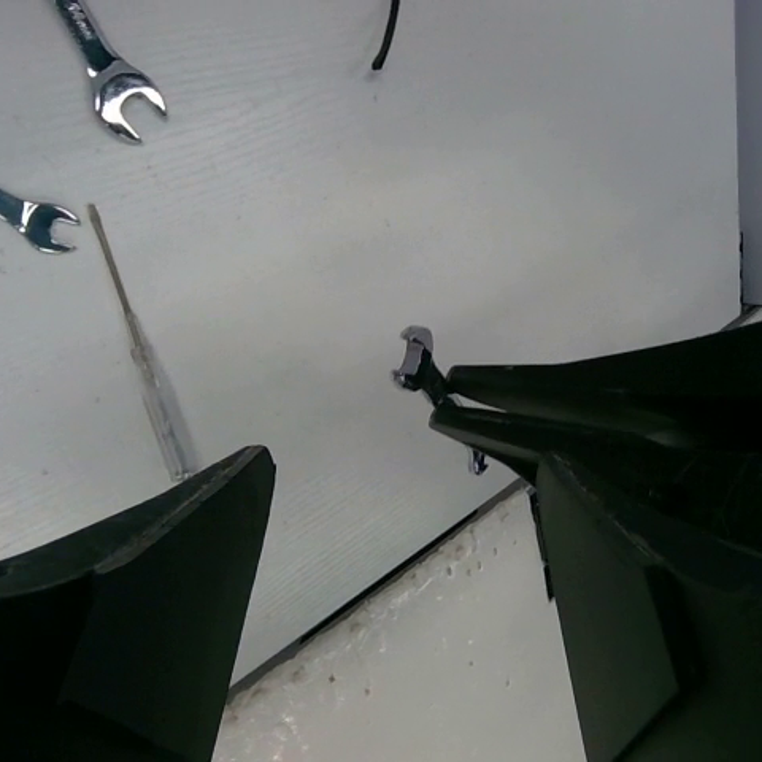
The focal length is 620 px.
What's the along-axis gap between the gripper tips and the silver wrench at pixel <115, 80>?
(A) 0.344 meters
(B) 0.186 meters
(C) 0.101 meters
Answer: B
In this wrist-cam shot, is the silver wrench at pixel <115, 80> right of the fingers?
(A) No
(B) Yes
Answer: A
